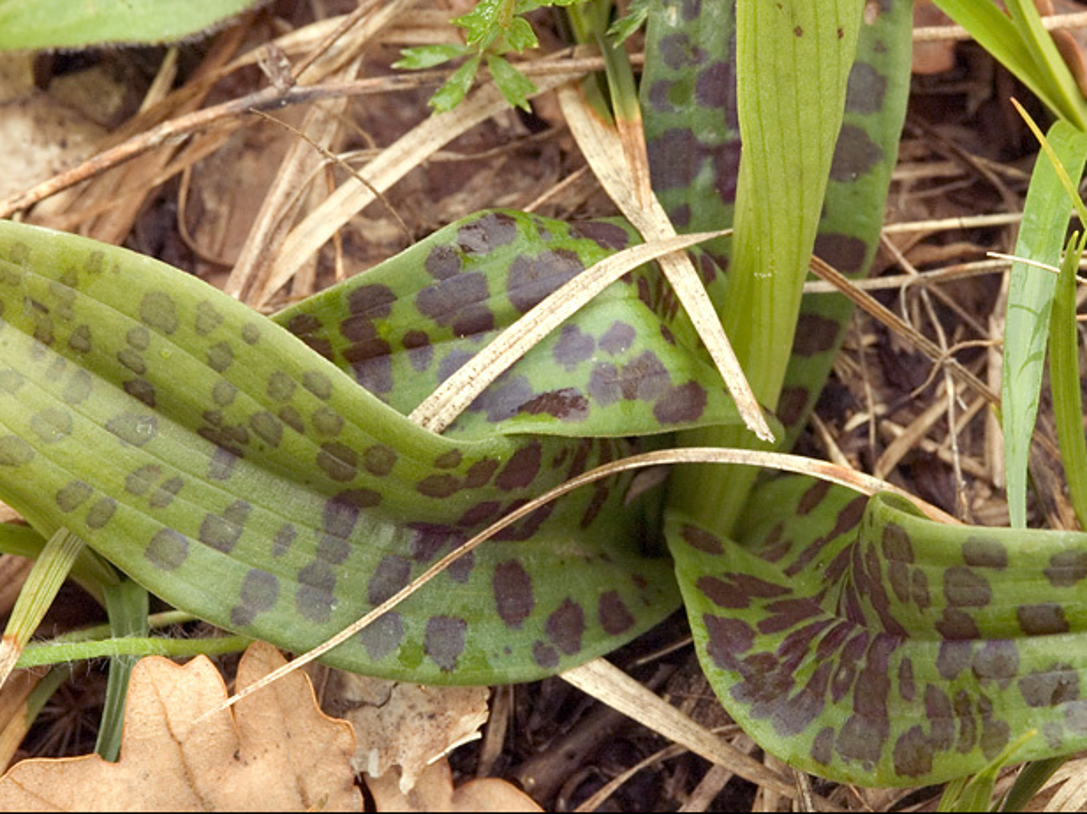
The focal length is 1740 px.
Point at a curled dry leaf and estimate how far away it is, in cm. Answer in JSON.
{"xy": [404, 721], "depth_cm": 24.1}
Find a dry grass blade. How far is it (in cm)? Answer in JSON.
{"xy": [598, 474], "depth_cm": 22.5}
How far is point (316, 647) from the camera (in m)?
0.217
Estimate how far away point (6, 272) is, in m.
0.205
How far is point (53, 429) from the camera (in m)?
0.207
